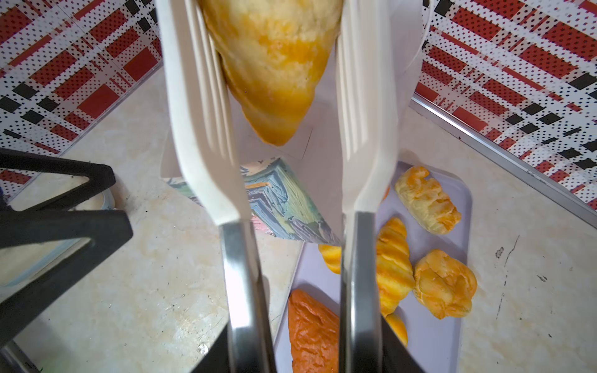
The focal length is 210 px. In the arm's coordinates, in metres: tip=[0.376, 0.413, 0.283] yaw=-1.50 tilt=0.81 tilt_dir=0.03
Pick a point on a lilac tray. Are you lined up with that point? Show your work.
Lilac tray: at (433, 339)
Going straight down, the gripper lands at: (293, 272)
Gap right in the image ~ 0.217 m
Gap up in the image ~ -0.093 m
Image right, in the arm's axes = (cos(yaw), sin(yaw)) = (cos(-1.50), sin(-1.50)) = (0.071, -0.997)
Image up, in the arm's axes = (-sin(yaw), cos(yaw)) = (0.997, 0.071)
Move = gap right * image right + gap up * image up = 0.217 * (0.071, -0.997) + (-0.093) * (0.997, 0.071) = (-0.077, -0.223) m
Target = tip + move = (0.376, 0.413) + (-0.077, -0.223) = (0.299, 0.190) m
Length of the move = sqrt((-0.077)**2 + (-0.223)**2) = 0.236 m
Lined up (within 0.02 m)? 0.236 >= 0.02, so no
